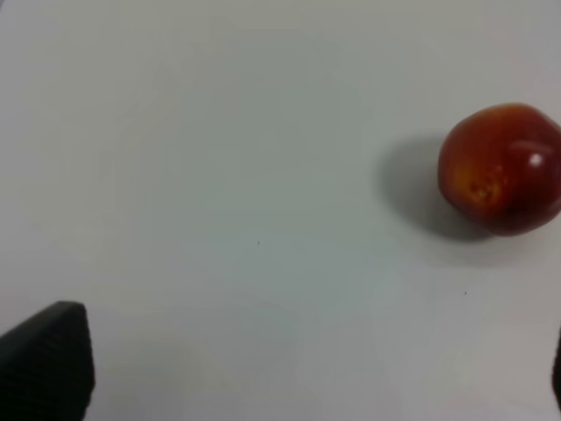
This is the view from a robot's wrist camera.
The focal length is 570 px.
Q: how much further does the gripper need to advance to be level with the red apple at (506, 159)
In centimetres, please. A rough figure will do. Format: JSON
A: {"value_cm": 19}
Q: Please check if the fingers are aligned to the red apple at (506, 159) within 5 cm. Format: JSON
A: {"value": false}
